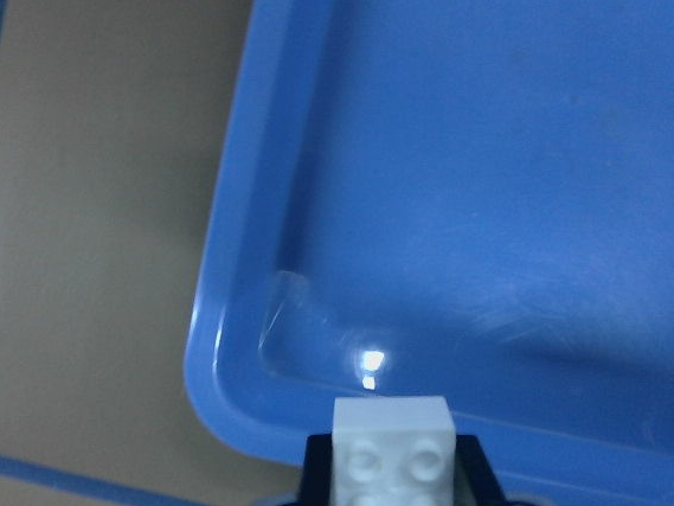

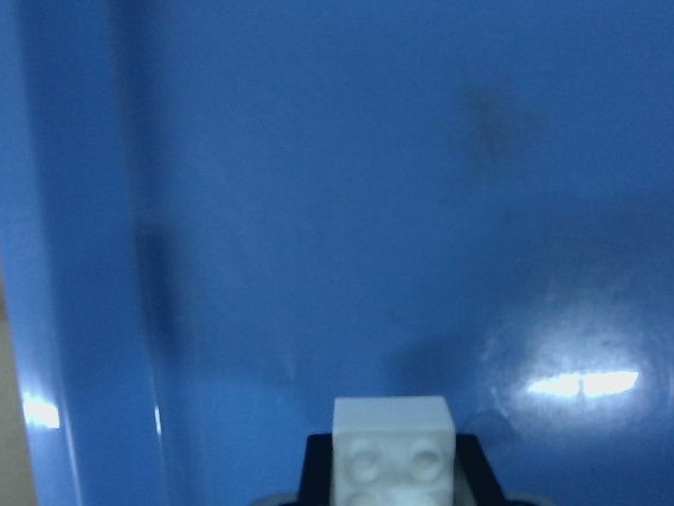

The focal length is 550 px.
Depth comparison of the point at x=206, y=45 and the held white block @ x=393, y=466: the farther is the point at x=206, y=45.
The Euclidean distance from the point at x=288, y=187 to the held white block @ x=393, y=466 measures 86 mm.
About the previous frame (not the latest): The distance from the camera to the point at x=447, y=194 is 225 mm.
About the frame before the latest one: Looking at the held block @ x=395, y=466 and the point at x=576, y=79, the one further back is the point at x=576, y=79.
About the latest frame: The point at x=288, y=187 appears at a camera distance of 171 mm.
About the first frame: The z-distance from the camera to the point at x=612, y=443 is 236 mm.
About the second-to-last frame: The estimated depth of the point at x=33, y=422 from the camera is 255 mm.
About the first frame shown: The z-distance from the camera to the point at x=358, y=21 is 212 mm.
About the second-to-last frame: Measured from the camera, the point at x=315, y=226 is 230 mm away.
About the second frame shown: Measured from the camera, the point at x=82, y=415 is 167 mm away.
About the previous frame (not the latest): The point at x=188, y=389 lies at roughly 216 mm from the camera.
